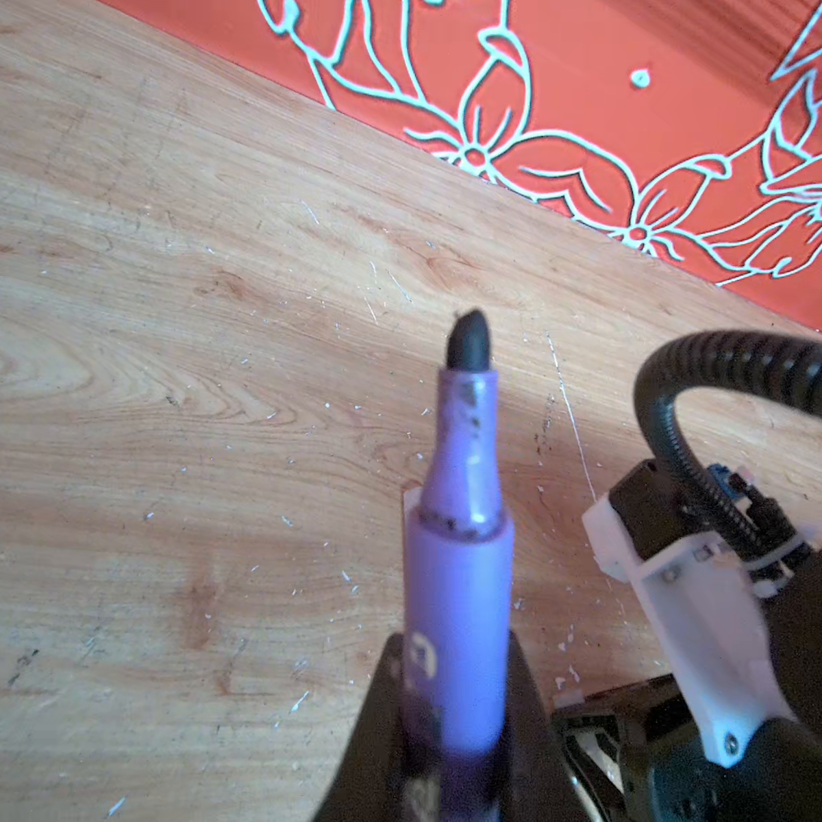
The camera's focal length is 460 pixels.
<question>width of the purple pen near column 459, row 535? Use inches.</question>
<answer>About 0.6 in.</answer>
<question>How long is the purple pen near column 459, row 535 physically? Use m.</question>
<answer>About 0.059 m.</answer>
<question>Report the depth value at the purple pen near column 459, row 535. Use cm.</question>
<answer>About 6.0 cm.</answer>
